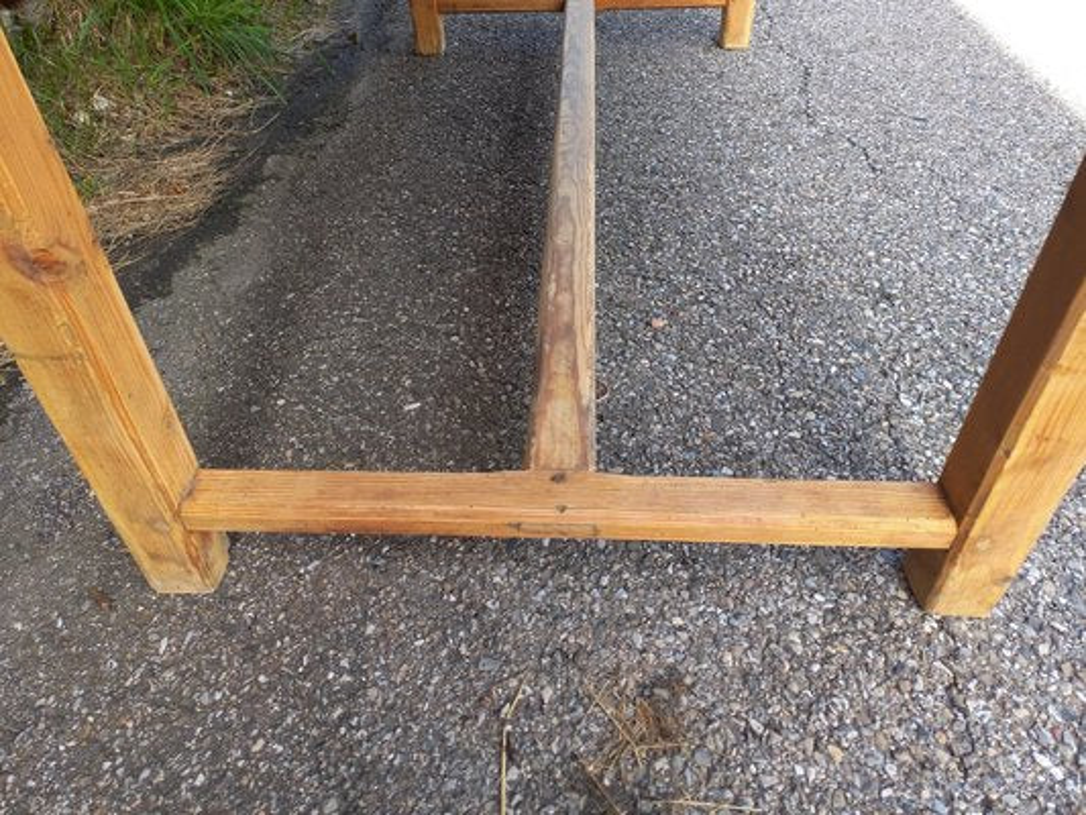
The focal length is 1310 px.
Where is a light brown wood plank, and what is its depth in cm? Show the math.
Position in the image: (573, 508)
Endpoints: (188, 502), (952, 520)
Size in pixels = sqrt((952 - 188)^2 + (520 - 502)^2) = 764 px
Real size: about 63.0 cm
Distance = focal length * real size / size in pixels = 1310 * 63.0 / 764 = 108.0 cm
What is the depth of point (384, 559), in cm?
120.1
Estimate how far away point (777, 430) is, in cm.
131.4
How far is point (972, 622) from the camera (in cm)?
112.7
